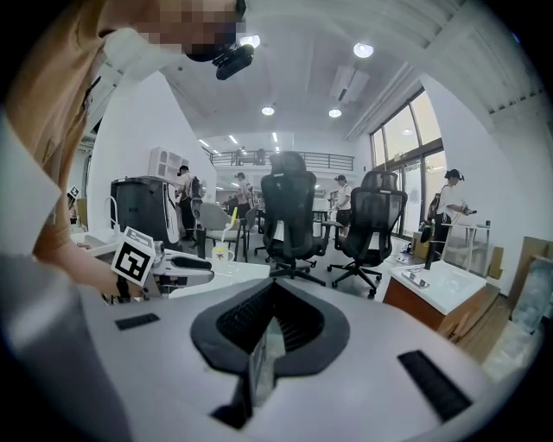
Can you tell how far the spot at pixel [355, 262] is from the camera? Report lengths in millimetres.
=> It's about 1226 mm away.
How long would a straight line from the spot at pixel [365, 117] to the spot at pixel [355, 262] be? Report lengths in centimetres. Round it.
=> That's roughly 510 cm.
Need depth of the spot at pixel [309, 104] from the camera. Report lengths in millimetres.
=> 4231 mm.
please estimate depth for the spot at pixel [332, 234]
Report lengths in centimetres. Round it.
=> Around 316 cm.
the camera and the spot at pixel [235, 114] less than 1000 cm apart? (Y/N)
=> Y
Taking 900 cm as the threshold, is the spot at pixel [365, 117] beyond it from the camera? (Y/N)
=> N
